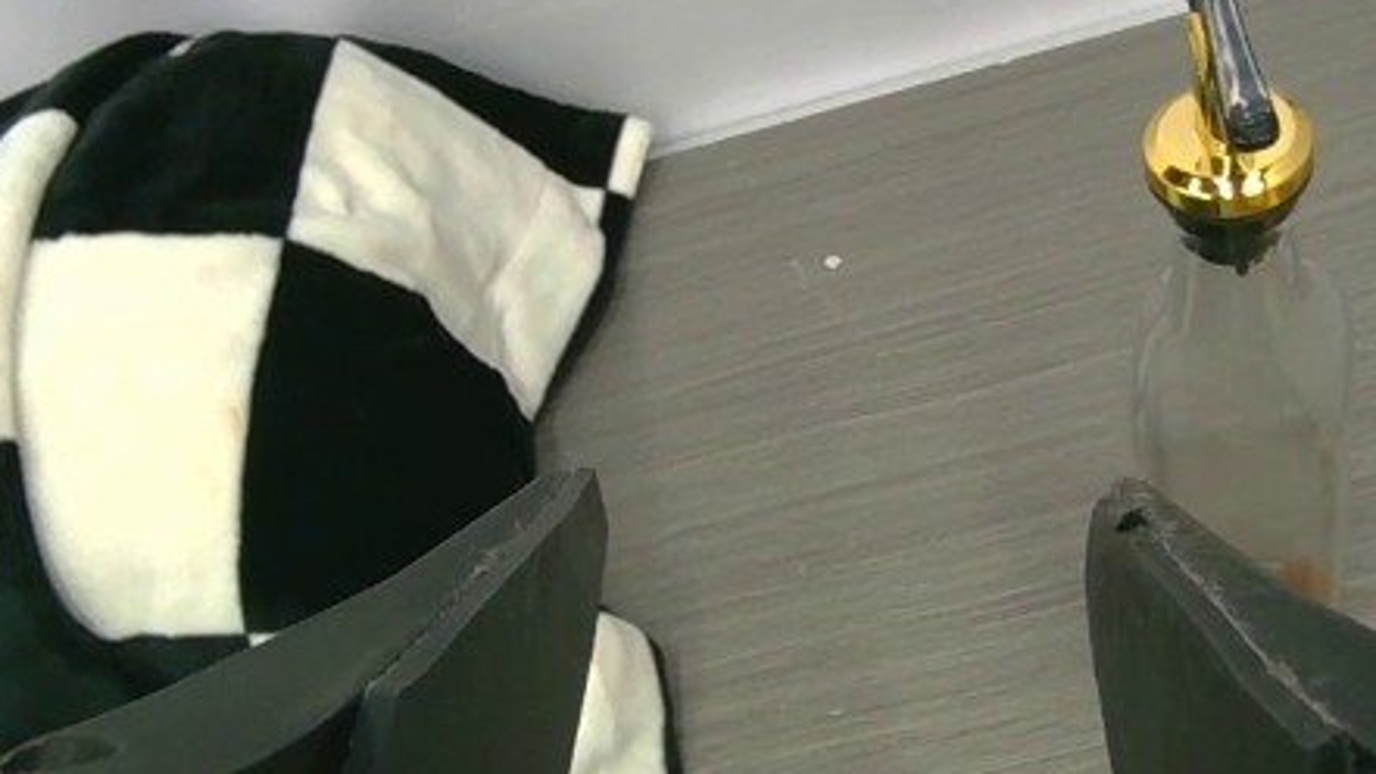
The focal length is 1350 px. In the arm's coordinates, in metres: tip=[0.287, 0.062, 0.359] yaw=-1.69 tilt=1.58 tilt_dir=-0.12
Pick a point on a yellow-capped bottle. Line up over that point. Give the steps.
Yellow-capped bottle: pixel (1249, 335)
Where the gripper would land: below the image
Error right in the image ≈ 0.060 m
Error up in the image ≈ 0.121 m
Image right, in the arm's axes = (cos(yaw), sin(yaw)) = (cos(-1.69), sin(-1.69)) = (-0.119, -0.993)
Image up, in the arm's axes = (-sin(yaw), cos(yaw)) = (0.993, -0.119)
Move = error right × image right + error up × image up = 0.060 × (-0.119, -0.993) + 0.121 × (0.993, -0.119) = (0.113, -0.074) m
Goal = tip + move = (0.287, 0.062) + (0.113, -0.074) = (0.400, -0.012) m
Distance to move = √(0.113² + (-0.074)²) = 0.135 m
Lined up before the move (within 0.02 m)? 0.135 ≥ 0.02, so no
